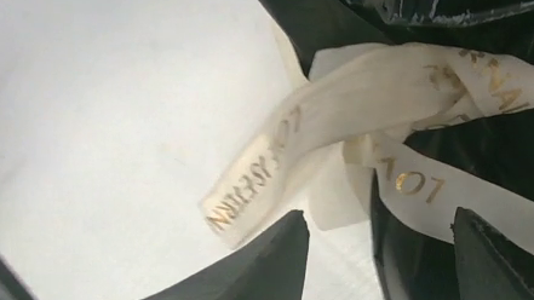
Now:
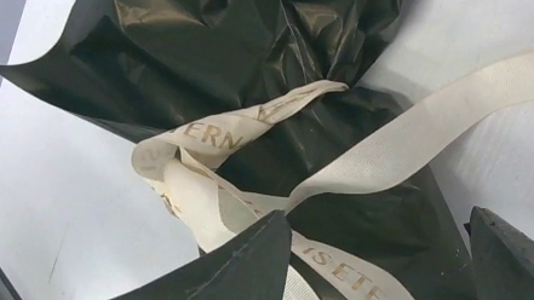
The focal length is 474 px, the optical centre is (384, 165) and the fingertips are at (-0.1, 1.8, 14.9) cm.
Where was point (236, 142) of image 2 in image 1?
[518, 106]
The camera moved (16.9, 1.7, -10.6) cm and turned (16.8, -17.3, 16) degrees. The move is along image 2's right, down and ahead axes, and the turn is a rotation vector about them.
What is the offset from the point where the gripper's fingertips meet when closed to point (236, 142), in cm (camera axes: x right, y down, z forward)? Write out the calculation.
Match in image 1: (518, 106)
Lens distortion: small
With the camera's turn undone = (518, 106) rotated by (-16.8, 17.3, -16) degrees = (685, 185)
Parallax in x = 685 - 236 = 449 px
Pixels from centre = 685 - 384 = 301 px
Depth = (focal length * move right - pixels from centre * move ahead) / parallax = (474 * 16.9 - 301 * (-10.6)) / 449 = (8010.6 - (-3190.6)) / 449 = 11201.2 / 449 = 24.9 cm
Right of the camera = (x - centre x) * depth / focal length = (236 - 384) * 24.9 / 474 = -7.8 cm
Down from the camera = (y - centre y) * depth / focal length = (142 - 165) * 24.9 / 474 = -1.2 cm
Offset = (right, down, depth) - fingertips = (-7.8, -1.2, 24.9) - (-0.1, 1.8, 14.9) = (-7.7, -3.0, 10.0) cm
Is that point where the fingertips would close? no
